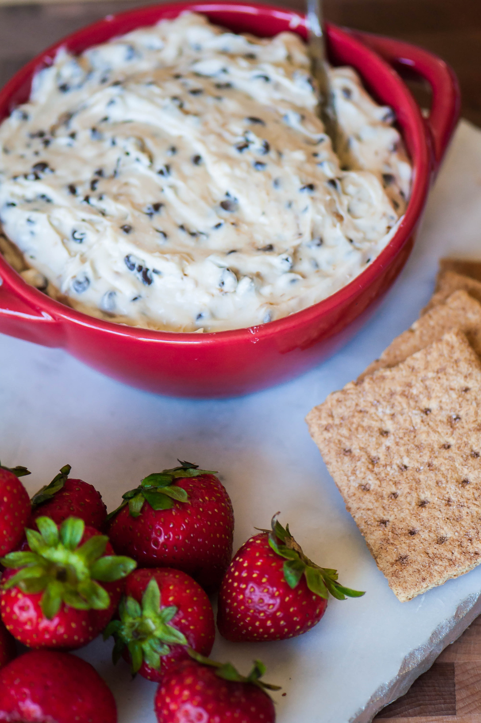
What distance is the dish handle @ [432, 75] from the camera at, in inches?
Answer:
16.3 in
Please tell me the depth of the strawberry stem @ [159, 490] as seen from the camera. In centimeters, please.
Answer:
31.9 cm
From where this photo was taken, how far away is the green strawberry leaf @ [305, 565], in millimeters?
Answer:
306 mm
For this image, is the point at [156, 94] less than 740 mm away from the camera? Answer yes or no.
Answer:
yes
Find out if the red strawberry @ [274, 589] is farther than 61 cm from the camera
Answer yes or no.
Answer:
no
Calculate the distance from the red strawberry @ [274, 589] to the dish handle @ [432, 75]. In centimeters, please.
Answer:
21.7 cm
